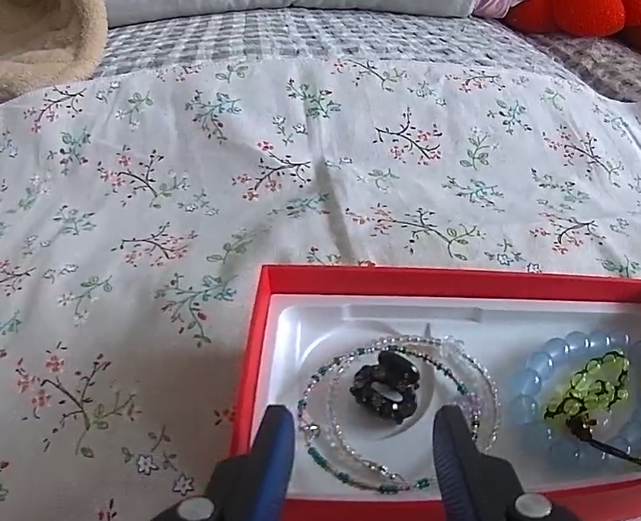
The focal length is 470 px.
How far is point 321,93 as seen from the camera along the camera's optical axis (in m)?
0.368

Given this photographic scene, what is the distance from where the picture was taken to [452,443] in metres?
0.095

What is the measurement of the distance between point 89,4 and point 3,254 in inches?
10.26

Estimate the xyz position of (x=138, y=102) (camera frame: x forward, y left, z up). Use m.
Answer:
(0.359, 0.154, 0.134)

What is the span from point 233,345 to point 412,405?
0.096 metres

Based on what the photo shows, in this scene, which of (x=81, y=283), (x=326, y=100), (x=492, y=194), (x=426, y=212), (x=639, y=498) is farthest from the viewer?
(x=326, y=100)

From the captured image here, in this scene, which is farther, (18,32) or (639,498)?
(18,32)

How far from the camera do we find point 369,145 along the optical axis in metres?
0.359

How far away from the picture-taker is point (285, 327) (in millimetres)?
175

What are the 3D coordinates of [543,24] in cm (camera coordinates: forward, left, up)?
(63.8, -35.2, 39.7)

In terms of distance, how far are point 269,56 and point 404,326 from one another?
1.042 feet

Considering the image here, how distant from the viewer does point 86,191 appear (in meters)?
0.337

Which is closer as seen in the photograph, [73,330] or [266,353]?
[266,353]

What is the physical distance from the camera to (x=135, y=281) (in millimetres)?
254

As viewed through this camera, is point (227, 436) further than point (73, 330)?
No

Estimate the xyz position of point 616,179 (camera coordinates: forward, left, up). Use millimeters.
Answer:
(349, -257, 77)

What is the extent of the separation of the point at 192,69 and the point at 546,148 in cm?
31.1

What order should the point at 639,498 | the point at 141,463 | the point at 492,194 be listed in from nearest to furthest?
the point at 639,498, the point at 141,463, the point at 492,194

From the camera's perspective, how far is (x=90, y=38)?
1.228ft

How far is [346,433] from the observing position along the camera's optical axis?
0.148 meters

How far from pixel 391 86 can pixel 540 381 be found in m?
0.295

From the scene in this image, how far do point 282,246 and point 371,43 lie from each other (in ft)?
0.985

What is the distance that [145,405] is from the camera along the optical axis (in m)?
0.189
